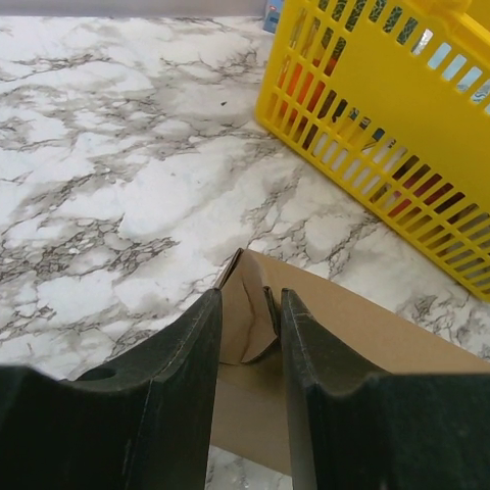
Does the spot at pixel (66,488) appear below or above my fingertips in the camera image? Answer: The spot at pixel (66,488) appears below the fingertips in the camera image.
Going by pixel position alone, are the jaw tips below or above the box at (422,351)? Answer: In the photo, the jaw tips are above the box at (422,351).
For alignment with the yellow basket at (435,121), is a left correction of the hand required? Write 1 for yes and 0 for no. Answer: 0
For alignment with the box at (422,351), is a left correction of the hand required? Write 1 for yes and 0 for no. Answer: 0
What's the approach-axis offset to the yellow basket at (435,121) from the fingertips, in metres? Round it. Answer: Estimated 0.24 metres.
